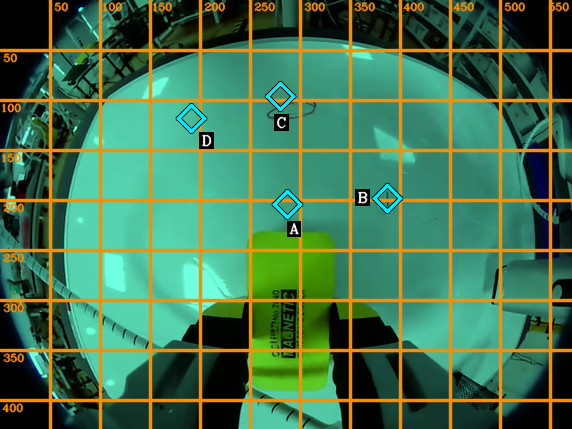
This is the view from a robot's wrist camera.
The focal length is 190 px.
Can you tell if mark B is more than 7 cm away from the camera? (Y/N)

Y

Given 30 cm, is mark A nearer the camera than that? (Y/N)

Y

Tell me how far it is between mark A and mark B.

7.7 cm or so.

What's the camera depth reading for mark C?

Close to 14.8 cm.

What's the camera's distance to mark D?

14.8 cm or so.

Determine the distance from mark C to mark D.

That's roughly 8.9 cm.

